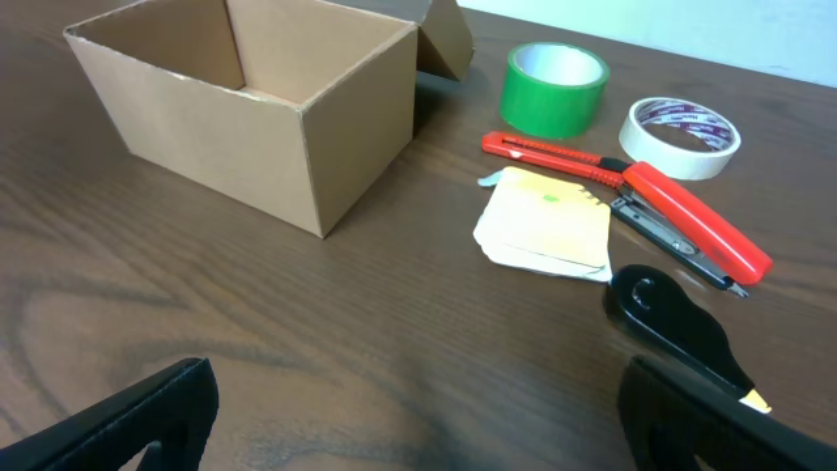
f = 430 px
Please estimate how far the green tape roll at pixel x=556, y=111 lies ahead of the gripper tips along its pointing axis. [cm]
Still 30 cm.
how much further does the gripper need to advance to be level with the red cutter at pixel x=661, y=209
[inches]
That'd be 8 in.
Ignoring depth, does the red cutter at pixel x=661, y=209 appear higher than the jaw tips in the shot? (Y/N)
Y.
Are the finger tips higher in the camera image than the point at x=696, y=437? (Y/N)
Y.
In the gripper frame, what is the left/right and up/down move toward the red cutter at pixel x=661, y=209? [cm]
To center the red cutter at pixel x=661, y=209 on the tool axis, the gripper moves 16 cm right and 3 cm down.
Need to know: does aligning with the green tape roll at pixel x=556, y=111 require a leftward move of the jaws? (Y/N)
N.
